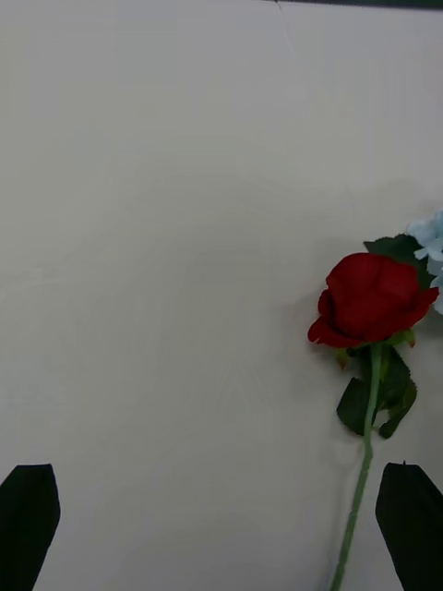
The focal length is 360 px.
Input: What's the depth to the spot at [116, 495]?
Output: 23.7 cm
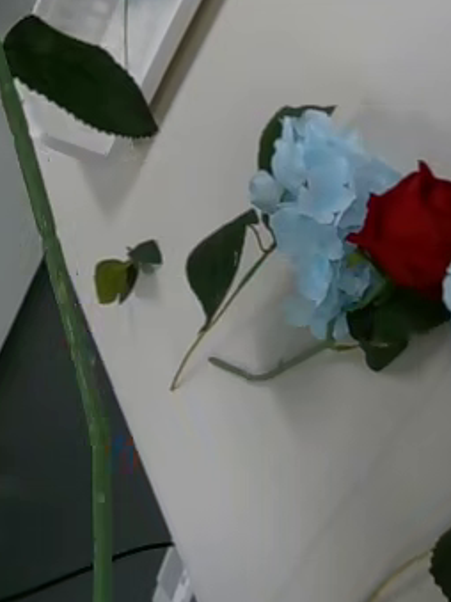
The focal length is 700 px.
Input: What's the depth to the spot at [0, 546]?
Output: 290.9 cm
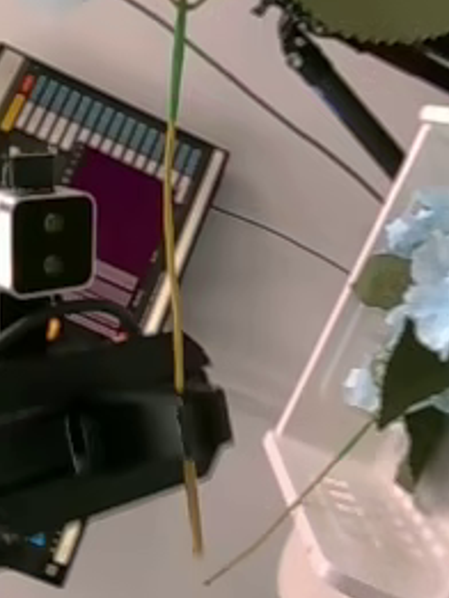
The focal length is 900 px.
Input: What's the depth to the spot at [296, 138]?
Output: 237.6 cm
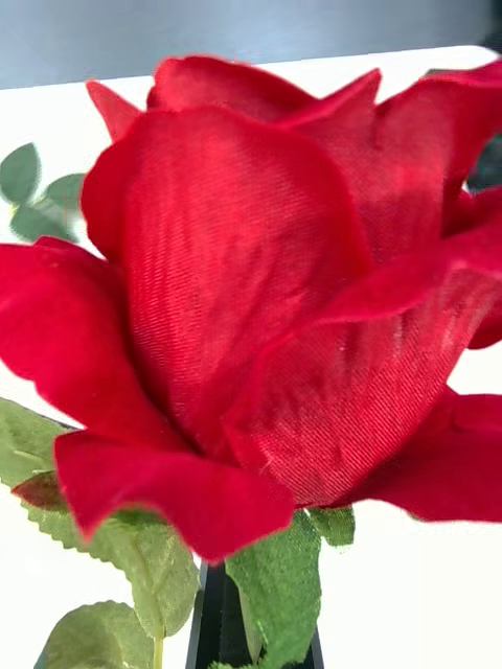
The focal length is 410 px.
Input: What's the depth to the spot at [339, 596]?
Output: 30.6 cm
